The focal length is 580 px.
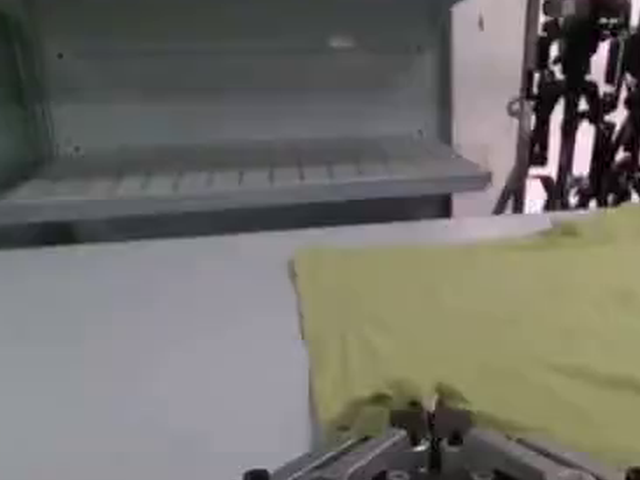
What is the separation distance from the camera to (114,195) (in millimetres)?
1076

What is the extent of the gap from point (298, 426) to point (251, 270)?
0.24 meters

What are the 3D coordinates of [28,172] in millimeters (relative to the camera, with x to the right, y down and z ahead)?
(-582, -133, 1264)

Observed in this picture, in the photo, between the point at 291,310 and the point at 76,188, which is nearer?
the point at 291,310

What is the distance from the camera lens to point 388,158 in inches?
48.48

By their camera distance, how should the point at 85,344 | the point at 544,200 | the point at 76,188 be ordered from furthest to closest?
the point at 544,200 > the point at 76,188 > the point at 85,344

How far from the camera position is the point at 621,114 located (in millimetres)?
1260

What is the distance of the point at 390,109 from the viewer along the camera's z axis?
1412 millimetres

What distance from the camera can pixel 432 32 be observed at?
136.9cm

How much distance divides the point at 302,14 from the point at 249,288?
98.4 cm

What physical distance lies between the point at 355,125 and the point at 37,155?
0.70 metres

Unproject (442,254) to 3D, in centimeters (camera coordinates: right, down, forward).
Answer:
(12.1, 1.5, 55.8)

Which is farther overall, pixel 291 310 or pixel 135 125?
pixel 135 125

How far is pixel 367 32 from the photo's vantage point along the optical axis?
4.450 ft

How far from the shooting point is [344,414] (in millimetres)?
330

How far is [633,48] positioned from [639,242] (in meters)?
0.83

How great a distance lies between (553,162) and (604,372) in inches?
45.27

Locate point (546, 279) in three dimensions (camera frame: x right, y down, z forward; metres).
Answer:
(0.201, 0.035, 0.491)

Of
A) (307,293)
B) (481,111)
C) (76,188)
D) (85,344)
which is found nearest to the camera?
(85,344)

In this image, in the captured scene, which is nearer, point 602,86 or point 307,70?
point 602,86

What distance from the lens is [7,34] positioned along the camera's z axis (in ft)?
4.15

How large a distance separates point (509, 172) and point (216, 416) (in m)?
1.31

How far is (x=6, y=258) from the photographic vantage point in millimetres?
617
